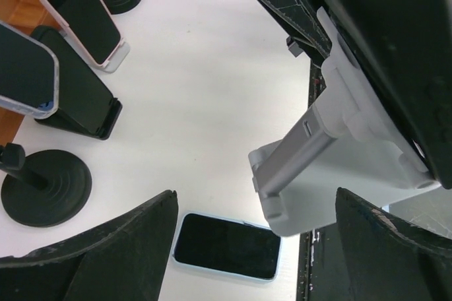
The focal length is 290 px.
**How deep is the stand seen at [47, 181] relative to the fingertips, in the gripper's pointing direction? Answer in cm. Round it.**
15

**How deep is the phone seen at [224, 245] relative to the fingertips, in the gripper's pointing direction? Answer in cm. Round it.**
8

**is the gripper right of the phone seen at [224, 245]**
yes

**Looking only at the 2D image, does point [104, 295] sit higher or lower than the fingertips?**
lower

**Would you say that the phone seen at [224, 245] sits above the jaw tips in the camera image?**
no

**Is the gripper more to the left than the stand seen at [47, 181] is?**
no

